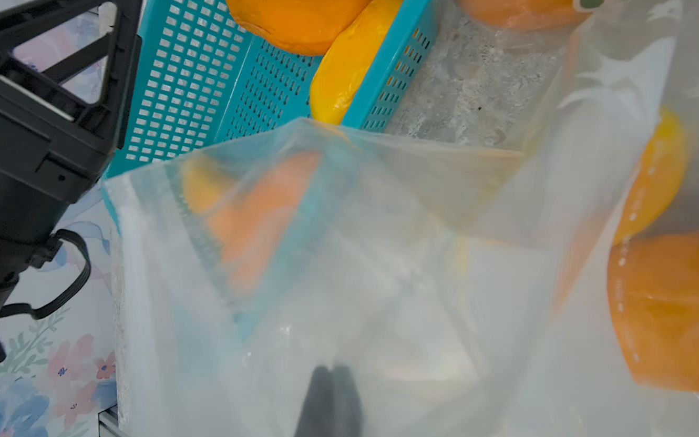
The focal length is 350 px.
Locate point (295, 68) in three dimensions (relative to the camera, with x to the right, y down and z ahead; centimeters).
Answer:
(-5.8, -14.8, 35.8)

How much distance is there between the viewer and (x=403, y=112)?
0.993ft

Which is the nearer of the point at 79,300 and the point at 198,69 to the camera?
the point at 198,69

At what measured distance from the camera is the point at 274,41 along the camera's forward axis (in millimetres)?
313

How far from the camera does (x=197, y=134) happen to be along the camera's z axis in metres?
0.417

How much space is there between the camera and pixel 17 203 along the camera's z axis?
6.29 inches

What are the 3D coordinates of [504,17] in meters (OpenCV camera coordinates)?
(0.094, -0.115, 0.209)

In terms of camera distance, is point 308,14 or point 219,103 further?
point 219,103

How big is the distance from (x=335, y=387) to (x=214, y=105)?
1.278 ft

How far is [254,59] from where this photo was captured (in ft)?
1.272

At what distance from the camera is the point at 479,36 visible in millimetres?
261

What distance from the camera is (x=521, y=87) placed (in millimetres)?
250

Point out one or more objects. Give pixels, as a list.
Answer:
- zip-top bag (402, 305)

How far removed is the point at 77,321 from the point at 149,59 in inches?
21.24

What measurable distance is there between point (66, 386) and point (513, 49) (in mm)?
836

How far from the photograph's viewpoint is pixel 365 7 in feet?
0.910

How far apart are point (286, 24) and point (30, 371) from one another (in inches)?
27.28

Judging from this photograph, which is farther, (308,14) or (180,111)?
(180,111)
